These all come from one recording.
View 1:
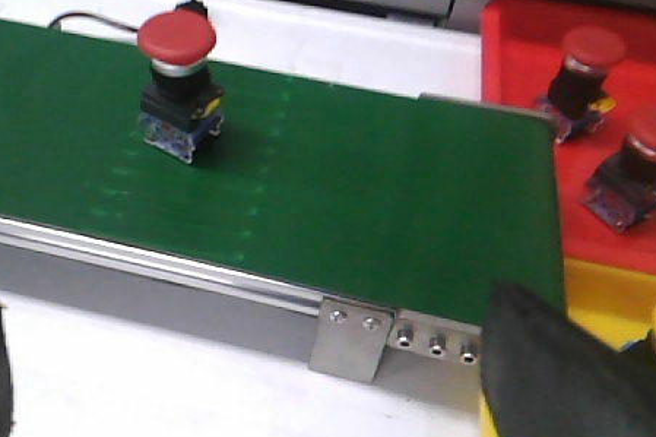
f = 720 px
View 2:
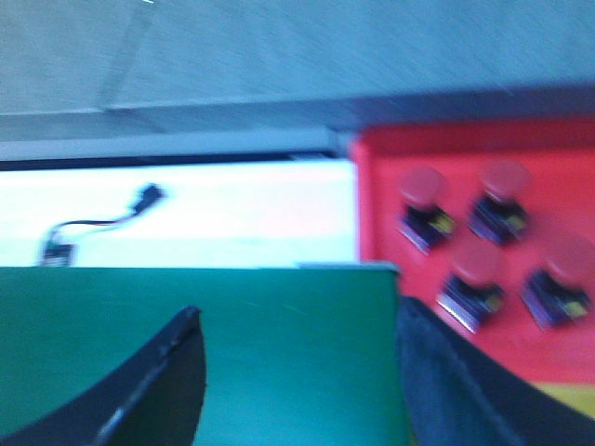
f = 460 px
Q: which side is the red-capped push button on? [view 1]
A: left
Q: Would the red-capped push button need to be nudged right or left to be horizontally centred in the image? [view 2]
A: left
